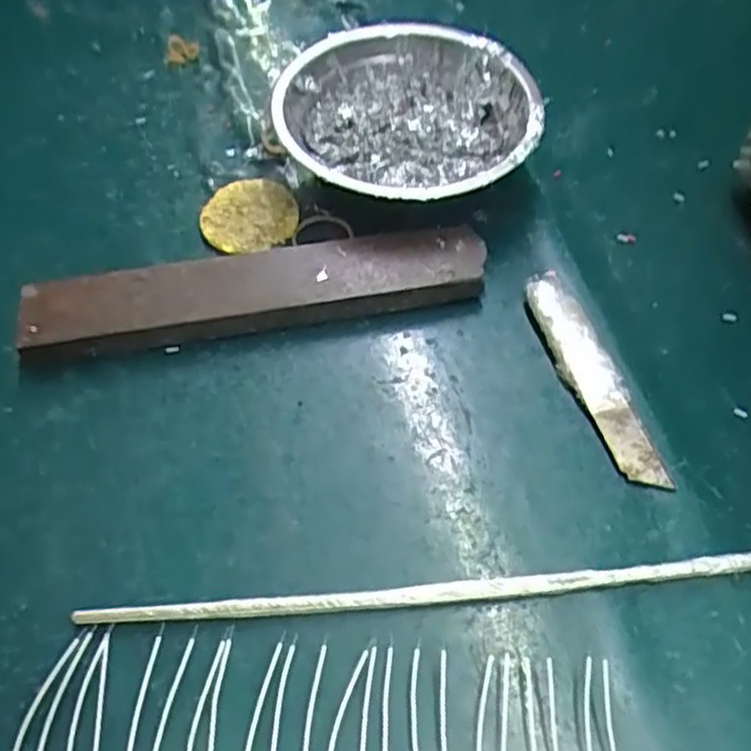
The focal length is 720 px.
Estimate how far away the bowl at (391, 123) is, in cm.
34.5
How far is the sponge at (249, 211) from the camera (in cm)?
34.8
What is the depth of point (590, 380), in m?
0.289
